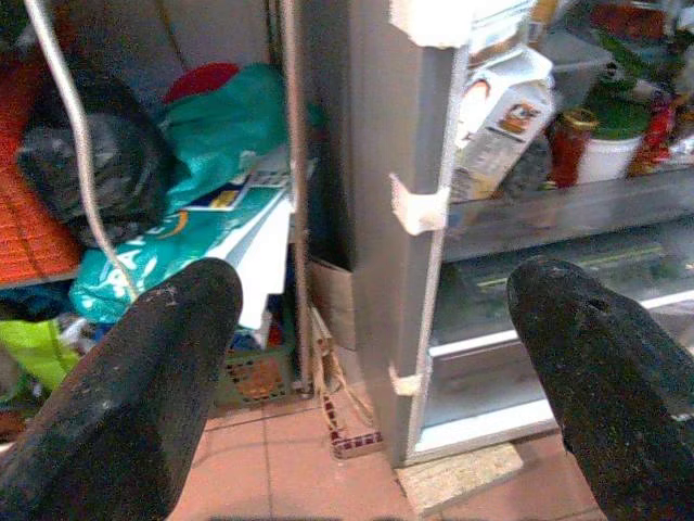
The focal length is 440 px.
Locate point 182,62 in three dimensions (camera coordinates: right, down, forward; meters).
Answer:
(-0.276, -0.328, 0.720)

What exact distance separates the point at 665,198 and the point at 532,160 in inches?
9.47

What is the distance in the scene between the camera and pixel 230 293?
0.095m

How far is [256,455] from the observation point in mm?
806

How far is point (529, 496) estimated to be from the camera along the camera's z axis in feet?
2.414

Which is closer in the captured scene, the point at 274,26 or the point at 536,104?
the point at 536,104

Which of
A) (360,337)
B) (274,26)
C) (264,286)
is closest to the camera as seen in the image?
(264,286)

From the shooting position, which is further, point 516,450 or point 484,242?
point 516,450

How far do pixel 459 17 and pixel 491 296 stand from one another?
0.392 m

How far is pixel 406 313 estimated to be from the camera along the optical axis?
0.424 m

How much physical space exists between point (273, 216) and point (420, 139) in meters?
0.283

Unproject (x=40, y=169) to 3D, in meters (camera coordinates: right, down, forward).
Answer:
(-0.294, -0.087, 0.415)

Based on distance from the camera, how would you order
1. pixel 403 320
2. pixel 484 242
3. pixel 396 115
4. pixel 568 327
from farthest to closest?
pixel 484 242
pixel 403 320
pixel 396 115
pixel 568 327

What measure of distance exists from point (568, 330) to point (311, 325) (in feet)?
2.163

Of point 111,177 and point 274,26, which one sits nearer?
point 111,177

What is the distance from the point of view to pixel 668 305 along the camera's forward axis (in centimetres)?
55.2

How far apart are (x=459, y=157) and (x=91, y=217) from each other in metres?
0.362

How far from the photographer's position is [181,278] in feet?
0.274

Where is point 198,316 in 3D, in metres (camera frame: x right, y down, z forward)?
(-0.027, 0.010, 0.078)

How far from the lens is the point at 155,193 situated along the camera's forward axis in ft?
1.656

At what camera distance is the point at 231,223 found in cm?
51.9

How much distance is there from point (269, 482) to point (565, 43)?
807 millimetres

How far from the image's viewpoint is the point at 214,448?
0.814 meters
